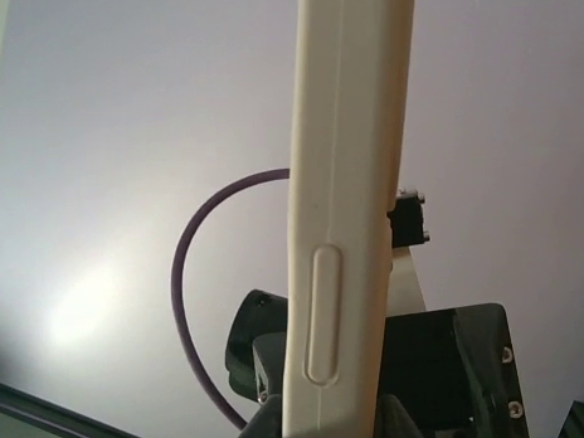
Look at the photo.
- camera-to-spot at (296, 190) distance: 6 cm
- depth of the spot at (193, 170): 70 cm
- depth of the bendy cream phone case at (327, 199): 6 cm
